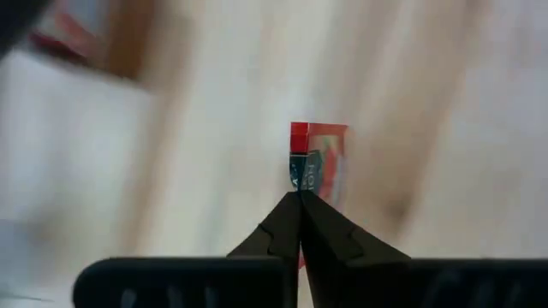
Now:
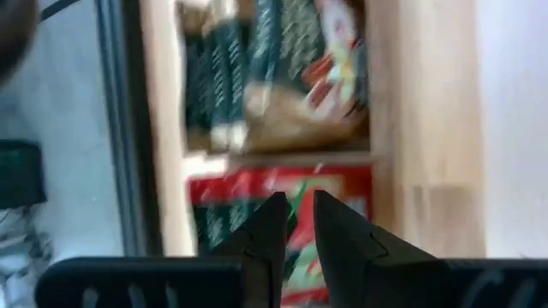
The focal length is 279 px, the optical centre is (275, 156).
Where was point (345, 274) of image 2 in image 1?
on the gripper
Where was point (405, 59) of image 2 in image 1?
out of view
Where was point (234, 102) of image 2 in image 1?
out of view
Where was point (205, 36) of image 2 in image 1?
out of view
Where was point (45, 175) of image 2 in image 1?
out of view
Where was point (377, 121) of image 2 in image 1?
out of view
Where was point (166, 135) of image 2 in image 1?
out of view
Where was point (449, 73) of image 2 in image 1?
out of view
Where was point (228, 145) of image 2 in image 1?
out of view
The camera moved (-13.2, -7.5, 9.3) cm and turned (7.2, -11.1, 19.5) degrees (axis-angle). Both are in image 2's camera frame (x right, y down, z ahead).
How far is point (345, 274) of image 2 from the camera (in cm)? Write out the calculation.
Match in image 1: it moves with the camera, so can't triangulate
Depth by eye: about 7.0 cm
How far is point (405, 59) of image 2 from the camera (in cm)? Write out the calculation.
Match in image 1: out of view, so can't triangulate
Depth by eye: about 14.0 cm
